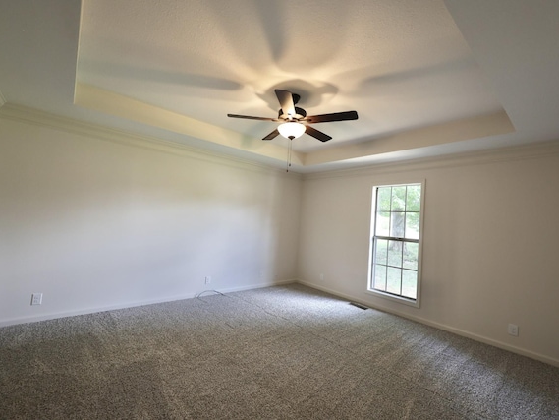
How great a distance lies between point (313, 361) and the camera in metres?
2.51

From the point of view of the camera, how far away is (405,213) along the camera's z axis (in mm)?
4229

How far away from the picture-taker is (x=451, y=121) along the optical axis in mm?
3127

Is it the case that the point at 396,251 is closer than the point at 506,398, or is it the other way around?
the point at 506,398

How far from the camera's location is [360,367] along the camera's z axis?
247 centimetres

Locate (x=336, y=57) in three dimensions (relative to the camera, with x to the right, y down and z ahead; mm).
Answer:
(433, -1165, 2034)

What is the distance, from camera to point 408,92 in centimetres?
252

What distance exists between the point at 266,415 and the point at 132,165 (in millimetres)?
3289

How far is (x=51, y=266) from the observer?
298 cm

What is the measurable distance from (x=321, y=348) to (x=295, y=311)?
42.8 inches

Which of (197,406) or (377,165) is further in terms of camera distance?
(377,165)

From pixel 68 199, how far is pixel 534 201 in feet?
17.7

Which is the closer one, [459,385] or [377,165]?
[459,385]

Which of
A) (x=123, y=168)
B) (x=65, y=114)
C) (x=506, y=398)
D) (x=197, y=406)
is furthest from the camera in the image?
(x=123, y=168)

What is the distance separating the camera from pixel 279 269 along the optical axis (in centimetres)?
540

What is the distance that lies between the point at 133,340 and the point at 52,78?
2.52 metres

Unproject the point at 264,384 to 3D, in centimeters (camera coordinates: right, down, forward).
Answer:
(-12, 140, 211)

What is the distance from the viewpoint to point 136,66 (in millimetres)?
2274

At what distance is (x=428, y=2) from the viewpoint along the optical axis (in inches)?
59.8

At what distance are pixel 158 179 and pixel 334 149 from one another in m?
2.81

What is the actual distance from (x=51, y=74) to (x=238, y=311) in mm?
3249

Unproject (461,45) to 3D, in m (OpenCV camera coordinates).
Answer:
(1.24, -1.12, 1.84)

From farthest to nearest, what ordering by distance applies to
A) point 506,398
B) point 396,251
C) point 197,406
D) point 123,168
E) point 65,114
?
point 396,251 → point 123,168 → point 65,114 → point 506,398 → point 197,406
